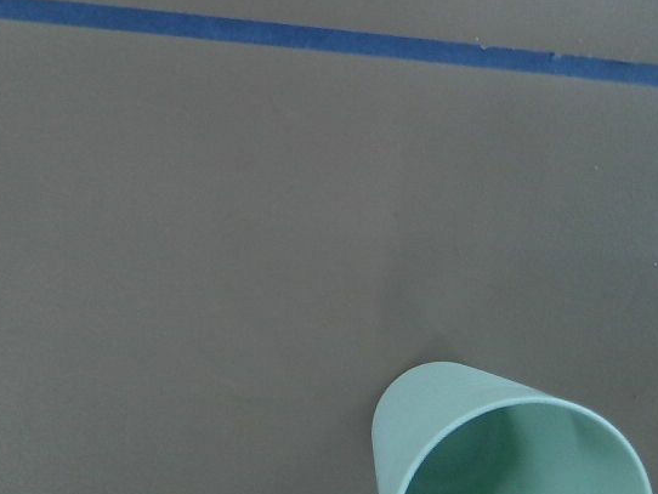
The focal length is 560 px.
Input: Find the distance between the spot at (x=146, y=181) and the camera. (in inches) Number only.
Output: 9
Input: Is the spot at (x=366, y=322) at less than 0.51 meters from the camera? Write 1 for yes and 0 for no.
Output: 1
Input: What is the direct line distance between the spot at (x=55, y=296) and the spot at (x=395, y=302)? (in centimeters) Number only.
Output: 14
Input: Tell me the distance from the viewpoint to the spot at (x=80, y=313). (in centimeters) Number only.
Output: 22
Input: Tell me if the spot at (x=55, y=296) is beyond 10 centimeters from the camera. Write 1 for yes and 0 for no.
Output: 1
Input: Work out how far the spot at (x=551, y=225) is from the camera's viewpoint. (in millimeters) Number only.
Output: 239
